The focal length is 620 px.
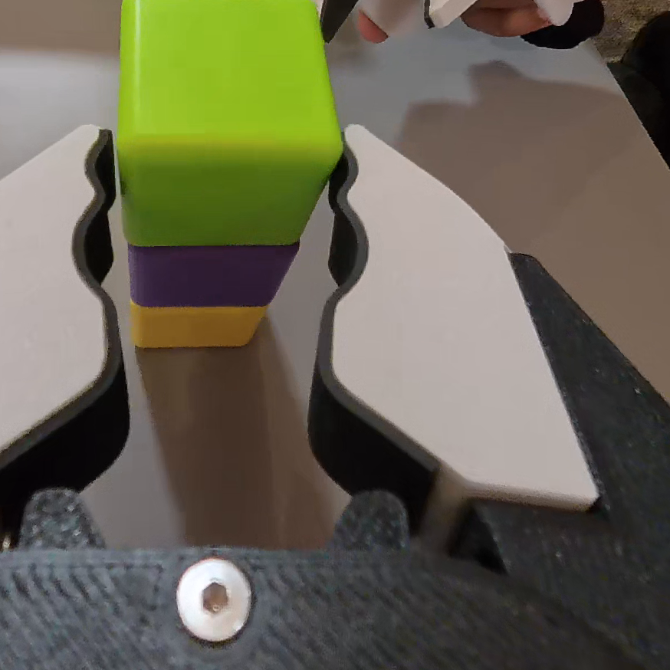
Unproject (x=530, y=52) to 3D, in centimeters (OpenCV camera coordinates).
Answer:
(9.8, -14.6, 31.0)

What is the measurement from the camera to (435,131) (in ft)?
0.914

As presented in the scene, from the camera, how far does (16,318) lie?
7.6cm

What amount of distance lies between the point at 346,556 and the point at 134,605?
1.8cm

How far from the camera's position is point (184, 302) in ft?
0.545

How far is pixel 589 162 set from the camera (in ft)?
0.969

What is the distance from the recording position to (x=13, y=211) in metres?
0.090

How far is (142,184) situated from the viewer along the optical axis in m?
0.108

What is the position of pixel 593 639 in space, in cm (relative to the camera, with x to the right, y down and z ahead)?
(1.9, 2.2, 6.0)

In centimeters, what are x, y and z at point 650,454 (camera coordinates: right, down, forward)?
(3.2, 1.0, 7.7)

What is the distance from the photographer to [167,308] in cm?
17.0

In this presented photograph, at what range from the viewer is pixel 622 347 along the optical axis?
0.268m

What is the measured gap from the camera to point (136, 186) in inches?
4.28
